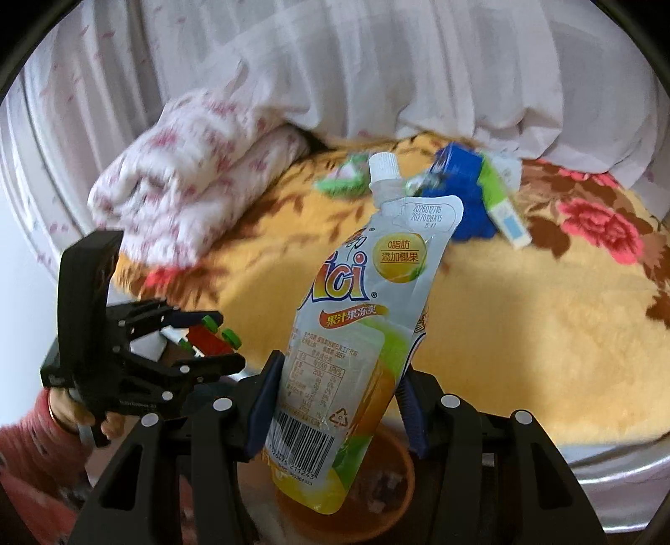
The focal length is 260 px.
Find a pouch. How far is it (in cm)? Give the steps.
Pixel: (377, 273)
Edges: (299, 306), (410, 359)
Apparent span = √((410 − 299)² + (359 − 306)²) = 123 px
True span ≈ 4.9 cm
Distance from the camera = focal length × true span / apparent span = 260 × 4.9 / 123 = 10.4 cm
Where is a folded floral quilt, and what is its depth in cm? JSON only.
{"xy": [180, 189], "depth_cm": 37.9}
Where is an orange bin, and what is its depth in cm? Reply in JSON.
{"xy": [394, 474], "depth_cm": 48.2}
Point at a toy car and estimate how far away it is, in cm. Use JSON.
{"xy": [210, 338], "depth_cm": 19.9}
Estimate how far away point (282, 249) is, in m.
0.391
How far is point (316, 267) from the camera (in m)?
0.332
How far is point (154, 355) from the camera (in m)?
0.988
